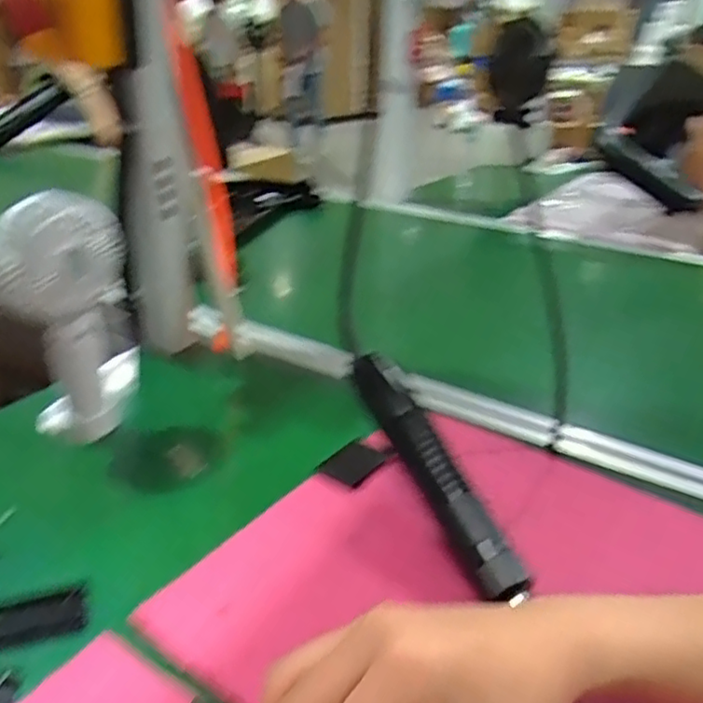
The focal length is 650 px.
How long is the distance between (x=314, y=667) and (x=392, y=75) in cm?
126.8

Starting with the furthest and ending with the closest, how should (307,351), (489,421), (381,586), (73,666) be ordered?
(307,351) → (489,421) → (381,586) → (73,666)

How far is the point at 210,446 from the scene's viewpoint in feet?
1.728

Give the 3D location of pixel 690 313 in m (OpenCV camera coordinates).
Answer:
(0.574, -0.064, 1.099)

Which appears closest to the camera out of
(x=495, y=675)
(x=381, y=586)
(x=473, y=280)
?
(x=495, y=675)

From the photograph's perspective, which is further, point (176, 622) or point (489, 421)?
point (489, 421)

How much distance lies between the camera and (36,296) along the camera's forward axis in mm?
470

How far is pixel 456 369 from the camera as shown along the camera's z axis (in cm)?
168.1

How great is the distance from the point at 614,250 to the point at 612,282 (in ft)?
0.236

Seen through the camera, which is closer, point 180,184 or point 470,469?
point 470,469

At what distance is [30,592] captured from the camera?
0.389m

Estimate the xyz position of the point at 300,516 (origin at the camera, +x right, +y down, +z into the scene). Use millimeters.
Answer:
(-35, 114, 447)

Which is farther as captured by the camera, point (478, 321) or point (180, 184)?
point (478, 321)

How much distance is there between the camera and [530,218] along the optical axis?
1184 mm

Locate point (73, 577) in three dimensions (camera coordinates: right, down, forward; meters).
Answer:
(-0.172, 0.140, 0.402)

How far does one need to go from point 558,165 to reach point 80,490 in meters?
1.452

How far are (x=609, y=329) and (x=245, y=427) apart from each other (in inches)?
34.12

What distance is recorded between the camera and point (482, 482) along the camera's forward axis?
1.561 feet

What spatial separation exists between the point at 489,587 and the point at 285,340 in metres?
0.401

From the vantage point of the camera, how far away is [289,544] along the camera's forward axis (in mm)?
420

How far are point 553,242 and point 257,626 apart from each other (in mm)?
936

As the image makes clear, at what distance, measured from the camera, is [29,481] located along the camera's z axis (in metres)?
0.503

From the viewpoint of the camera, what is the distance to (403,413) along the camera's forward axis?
0.458 metres
